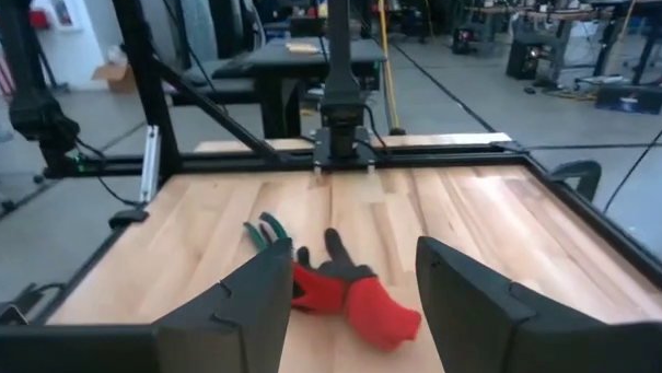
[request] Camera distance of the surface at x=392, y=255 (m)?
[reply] 0.490
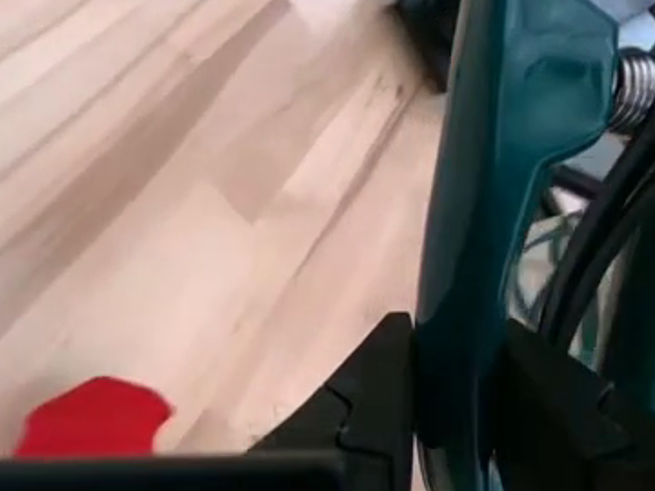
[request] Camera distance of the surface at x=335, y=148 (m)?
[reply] 0.451
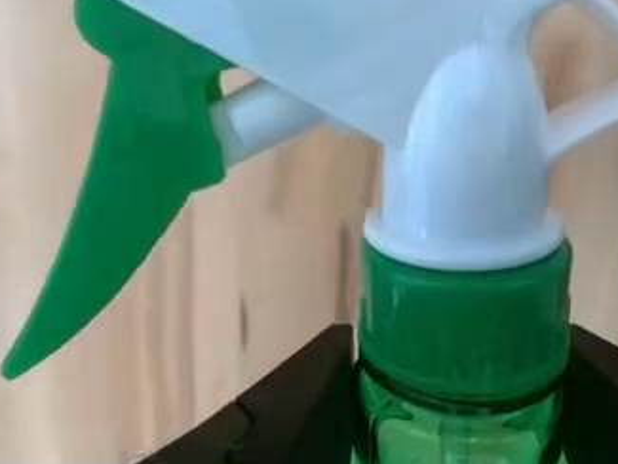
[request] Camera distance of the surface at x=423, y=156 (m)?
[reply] 0.073
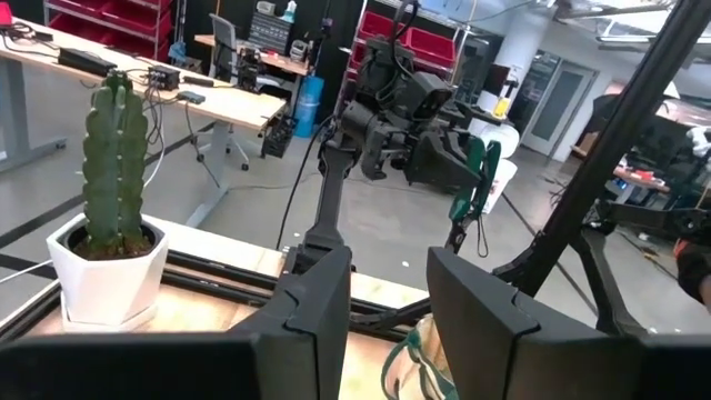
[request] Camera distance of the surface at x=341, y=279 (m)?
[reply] 0.084
